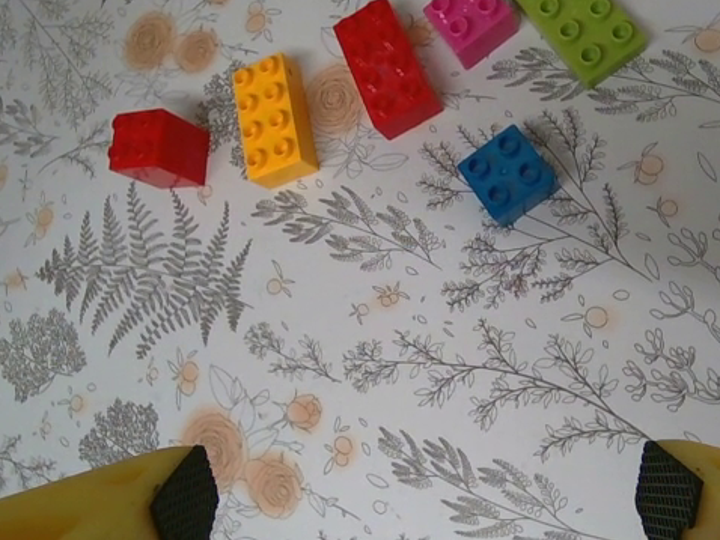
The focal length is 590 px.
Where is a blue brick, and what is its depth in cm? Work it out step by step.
Pixel: (506, 175)
Edge pixels: (485, 142), (532, 207)
Span in pixels = √((532 − 485)² + (207 − 142)²) = 80 px
Actual span ≈ 3.5 cm
Distance = focal length × actual span / span in pixels = 590 × 3.5 / 80 = 25.8 cm
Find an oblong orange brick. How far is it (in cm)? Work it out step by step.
Pixel: (273, 119)
Edge pixels: (262, 58), (285, 183)
Span in pixels = √((285 − 262)² + (183 − 58)²) = 127 px
Actual span ≈ 6.7 cm
Distance = focal length × actual span / span in pixels = 590 × 6.7 / 127 = 31.1 cm
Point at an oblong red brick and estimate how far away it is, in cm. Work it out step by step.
Pixel: (387, 66)
Edge pixels: (356, 12), (415, 127)
Span in pixels = √((415 − 356)² + (127 − 12)²) = 129 px
Actual span ≈ 6.6 cm
Distance = focal length × actual span / span in pixels = 590 × 6.6 / 129 = 30.2 cm
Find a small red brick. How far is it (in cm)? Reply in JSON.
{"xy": [157, 148], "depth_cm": 29.9}
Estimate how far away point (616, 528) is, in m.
0.23
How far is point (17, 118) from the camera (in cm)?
39.7
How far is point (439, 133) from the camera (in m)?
0.29
